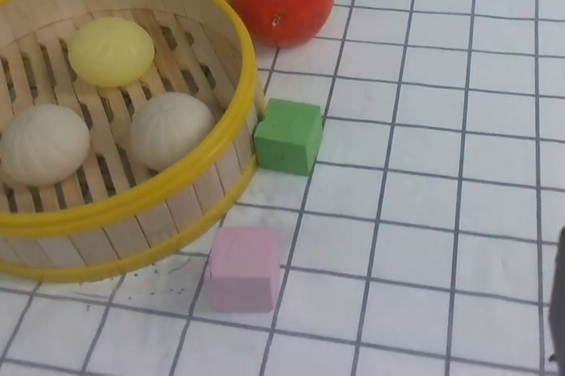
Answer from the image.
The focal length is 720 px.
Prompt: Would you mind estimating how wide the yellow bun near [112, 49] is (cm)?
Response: 5.5

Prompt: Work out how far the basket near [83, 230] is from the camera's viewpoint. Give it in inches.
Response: 15.5

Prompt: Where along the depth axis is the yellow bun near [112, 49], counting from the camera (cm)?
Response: 48.2

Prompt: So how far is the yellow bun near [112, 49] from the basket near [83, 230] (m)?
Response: 0.138

